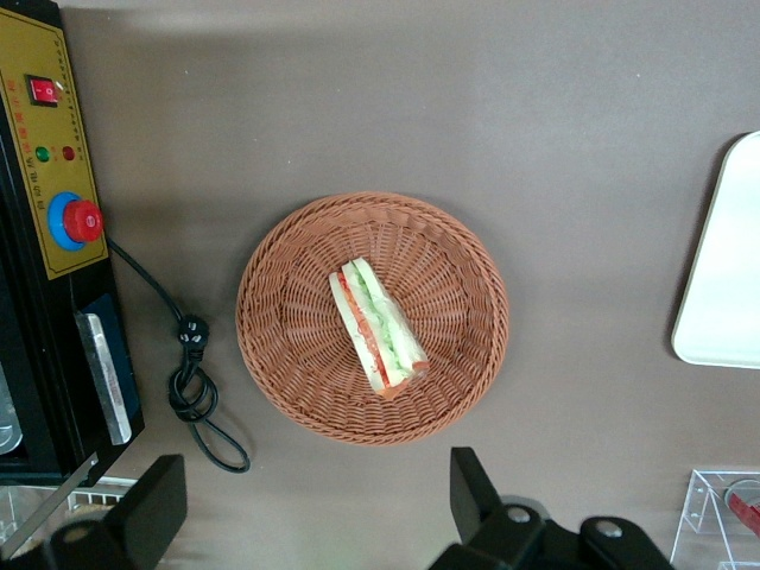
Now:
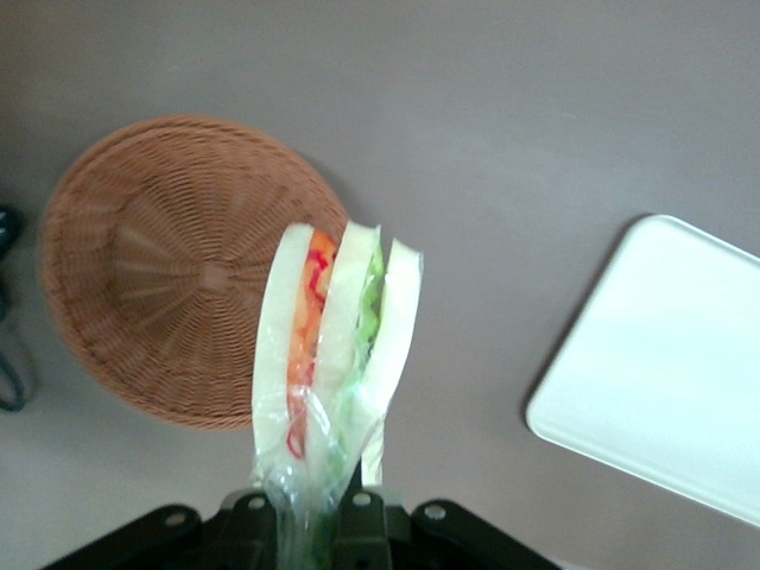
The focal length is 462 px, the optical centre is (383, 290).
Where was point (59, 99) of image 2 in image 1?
[209, 218]
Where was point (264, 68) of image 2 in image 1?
[361, 134]
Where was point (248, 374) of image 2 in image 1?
[422, 387]
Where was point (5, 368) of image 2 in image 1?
[228, 440]
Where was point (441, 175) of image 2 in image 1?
[536, 169]
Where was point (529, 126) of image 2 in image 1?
[603, 99]
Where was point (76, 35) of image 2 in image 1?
[208, 164]
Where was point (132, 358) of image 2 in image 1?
[326, 403]
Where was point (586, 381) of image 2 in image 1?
[721, 302]
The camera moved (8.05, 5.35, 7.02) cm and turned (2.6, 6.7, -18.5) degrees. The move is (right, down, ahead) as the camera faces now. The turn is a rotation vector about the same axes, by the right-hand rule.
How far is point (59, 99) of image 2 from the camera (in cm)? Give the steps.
Same point in image 1: (209, 218)
Lens distortion: small
Corrected for the turn = (209, 218) rotated by (-2.6, -6.7, 18.5) degrees = (178, 174)
Disparity in x = 178 - 59 = 119 px
Pixels from centre = 178 - 383 = -205 px
Depth = (focal length * move right - pixels from centre * move ahead) / disparity = (462 * 8.05 - (-205) * 7.02) / 119 = (3719.1 - (-1439.1)) / 119 = 5158.2 / 119 = 43.3 cm
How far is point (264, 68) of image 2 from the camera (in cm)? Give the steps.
Same point in image 1: (361, 134)
Lens distortion: small
Corrected for the turn = (361, 134) rotated by (-2.6, -6.7, 18.5) degrees = (355, 148)
Disparity in x = 355 - 264 = 91 px
Pixels from centre = 355 - 383 = -28 px
Depth = (focal length * move right - pixels from centre * move ahead) / disparity = (462 * 8.05 - (-28) * 7.02) / 91 = (3719.1 - (-196.56)) / 91 = 3915.66 / 91 = 43.0 cm
